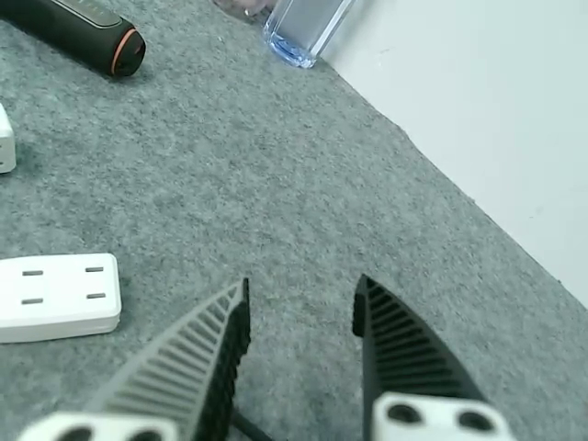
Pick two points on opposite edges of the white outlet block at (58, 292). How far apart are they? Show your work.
Physical span ≈ 3.3 cm
Edges: (56, 254), (62, 337)
Span in the image = sqrt((62 - 56)^2 + (337 - 254)^2) = 83 px
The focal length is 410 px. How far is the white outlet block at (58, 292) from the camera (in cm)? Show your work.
Distance = focal length * physical span / span in the image = 410 * 3.3 / 83 = 16.3 cm
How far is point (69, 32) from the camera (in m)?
0.250
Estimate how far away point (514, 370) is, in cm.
31.7
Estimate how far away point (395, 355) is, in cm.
9.5
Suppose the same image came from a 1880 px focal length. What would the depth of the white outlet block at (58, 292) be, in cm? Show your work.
Distance = focal length * physical span / span in the image = 1880 * 3.3 / 83 = 74.7 cm
